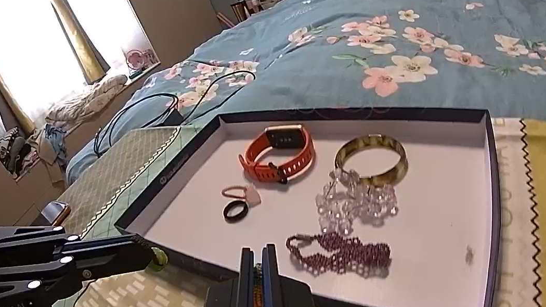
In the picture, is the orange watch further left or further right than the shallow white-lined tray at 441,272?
Left
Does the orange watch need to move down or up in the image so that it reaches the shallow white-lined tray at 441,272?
Down
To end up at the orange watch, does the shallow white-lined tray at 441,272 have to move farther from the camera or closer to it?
Farther
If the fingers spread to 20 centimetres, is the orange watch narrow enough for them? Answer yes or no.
Yes
